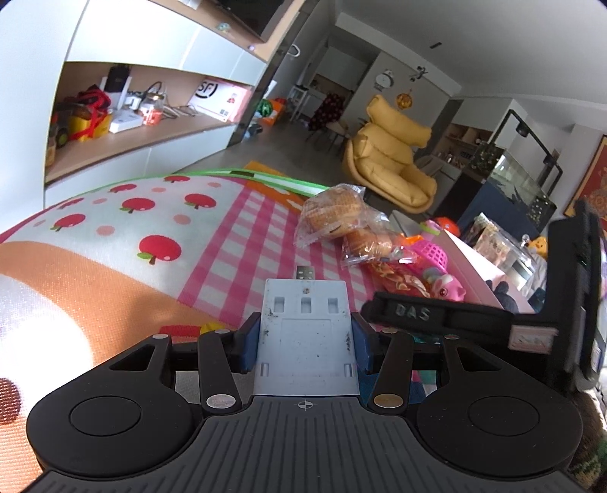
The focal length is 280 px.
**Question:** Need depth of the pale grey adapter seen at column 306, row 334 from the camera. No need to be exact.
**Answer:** 0.12 metres, roughly.

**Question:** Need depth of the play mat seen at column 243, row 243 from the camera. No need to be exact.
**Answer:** 0.23 metres, roughly.

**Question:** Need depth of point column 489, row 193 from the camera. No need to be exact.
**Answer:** 2.03 metres, roughly.

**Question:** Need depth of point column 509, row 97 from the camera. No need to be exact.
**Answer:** 2.84 metres, roughly.

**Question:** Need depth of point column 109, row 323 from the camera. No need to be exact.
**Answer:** 0.12 metres, roughly.

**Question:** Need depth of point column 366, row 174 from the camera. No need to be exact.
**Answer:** 1.84 metres, roughly.

